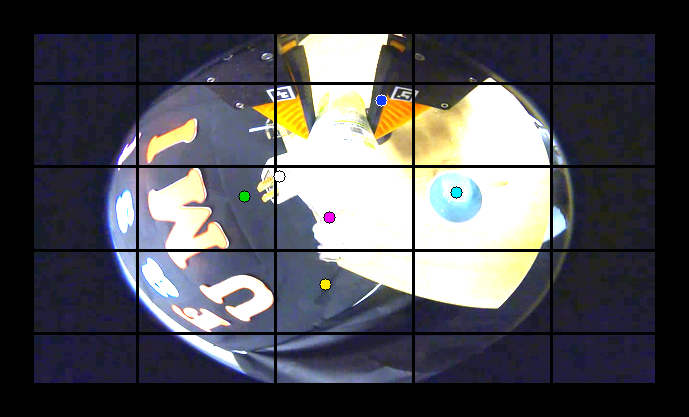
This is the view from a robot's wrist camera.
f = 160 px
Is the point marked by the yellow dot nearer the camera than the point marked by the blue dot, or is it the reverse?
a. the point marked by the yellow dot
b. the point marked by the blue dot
b.
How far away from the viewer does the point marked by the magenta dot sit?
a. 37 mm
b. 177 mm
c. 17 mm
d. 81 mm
d.
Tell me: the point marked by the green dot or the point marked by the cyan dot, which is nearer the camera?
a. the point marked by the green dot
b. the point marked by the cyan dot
b.
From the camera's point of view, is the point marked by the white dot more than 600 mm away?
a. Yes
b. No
b.
